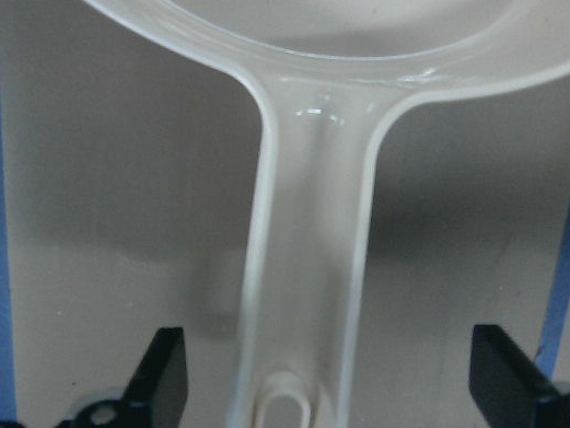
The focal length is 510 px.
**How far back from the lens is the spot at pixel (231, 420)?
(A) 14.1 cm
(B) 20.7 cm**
A

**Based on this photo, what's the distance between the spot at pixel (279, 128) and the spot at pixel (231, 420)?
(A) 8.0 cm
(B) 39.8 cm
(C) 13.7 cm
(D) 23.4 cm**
A

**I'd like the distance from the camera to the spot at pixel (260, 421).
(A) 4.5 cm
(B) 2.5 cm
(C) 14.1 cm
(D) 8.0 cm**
C

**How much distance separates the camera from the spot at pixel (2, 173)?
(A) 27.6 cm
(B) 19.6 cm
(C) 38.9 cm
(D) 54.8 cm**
B

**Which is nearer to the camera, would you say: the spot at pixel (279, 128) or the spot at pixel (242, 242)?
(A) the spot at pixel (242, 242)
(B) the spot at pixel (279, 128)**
B

